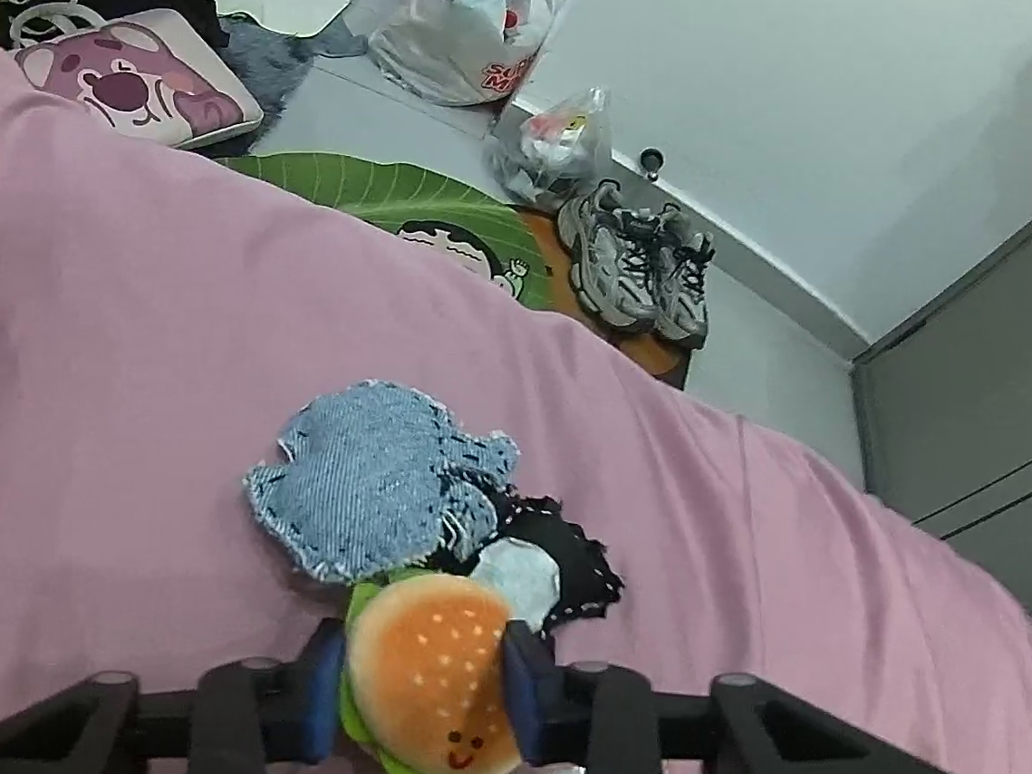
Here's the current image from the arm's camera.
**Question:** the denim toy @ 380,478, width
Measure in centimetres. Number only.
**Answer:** 5.8

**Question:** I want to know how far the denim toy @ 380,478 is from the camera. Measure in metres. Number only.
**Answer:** 0.162

